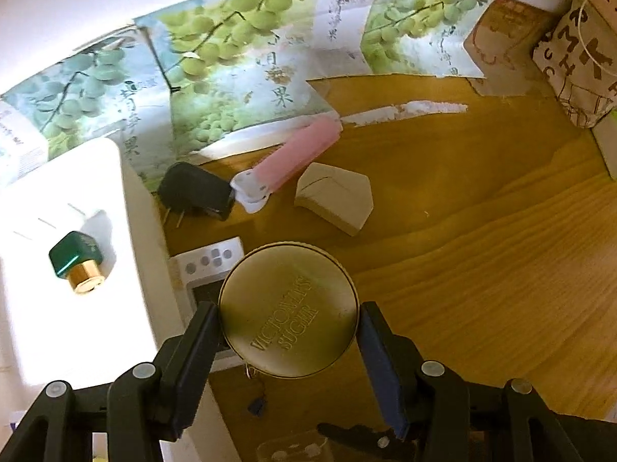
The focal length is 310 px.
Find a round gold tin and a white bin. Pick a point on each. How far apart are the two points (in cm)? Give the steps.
Round gold tin: pixel (290, 296), depth ≈ 10.9 cm
White bin: pixel (29, 322), depth ≈ 22.1 cm
Offset across the image ≈ 26.0 cm
Depth offset = 22.1 - 10.9 = 11.2 cm
Distance = √(offset across the image² + depth offset²) = √(26.0² + 11.2²) = 28.3 cm
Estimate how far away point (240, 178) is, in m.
0.231
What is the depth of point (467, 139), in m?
0.279
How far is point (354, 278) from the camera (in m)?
0.241
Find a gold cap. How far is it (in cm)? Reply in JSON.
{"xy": [85, 278], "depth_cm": 20.8}
